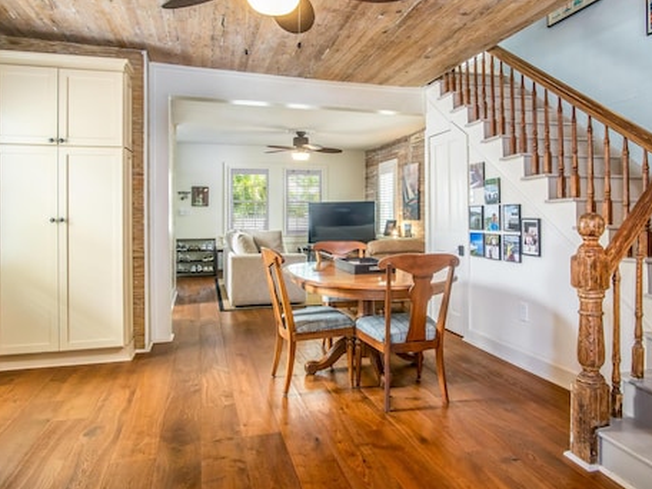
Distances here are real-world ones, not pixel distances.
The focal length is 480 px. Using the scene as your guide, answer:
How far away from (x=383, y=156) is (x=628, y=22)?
571 centimetres

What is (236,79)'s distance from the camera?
14.9 feet

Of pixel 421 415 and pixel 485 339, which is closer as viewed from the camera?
pixel 421 415

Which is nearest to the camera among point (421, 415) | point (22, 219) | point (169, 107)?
point (421, 415)

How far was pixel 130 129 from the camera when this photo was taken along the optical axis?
4.08 metres

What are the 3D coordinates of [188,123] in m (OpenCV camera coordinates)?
(-2.10, -1.87, 7.57)

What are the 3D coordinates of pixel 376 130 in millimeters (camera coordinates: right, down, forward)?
(846, -1869, 7766)

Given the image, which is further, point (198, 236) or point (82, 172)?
point (198, 236)

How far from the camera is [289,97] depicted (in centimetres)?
470

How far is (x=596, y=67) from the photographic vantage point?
3.90m

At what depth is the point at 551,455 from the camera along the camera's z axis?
2.20 metres

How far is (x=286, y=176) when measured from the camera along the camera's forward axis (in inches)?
390

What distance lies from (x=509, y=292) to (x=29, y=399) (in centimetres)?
332

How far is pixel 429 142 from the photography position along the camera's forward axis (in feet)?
15.7

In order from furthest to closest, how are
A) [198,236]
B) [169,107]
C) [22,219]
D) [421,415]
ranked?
[198,236] > [169,107] > [22,219] > [421,415]

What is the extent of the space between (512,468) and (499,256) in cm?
193

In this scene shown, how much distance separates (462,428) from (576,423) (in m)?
0.61

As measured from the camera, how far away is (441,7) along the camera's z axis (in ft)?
9.88

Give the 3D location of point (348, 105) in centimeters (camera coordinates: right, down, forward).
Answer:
(24, -144, 488)

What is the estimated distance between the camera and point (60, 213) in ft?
12.3

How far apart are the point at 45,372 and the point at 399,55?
366cm

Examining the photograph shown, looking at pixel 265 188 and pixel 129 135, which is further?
pixel 265 188

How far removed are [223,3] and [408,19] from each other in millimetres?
1225
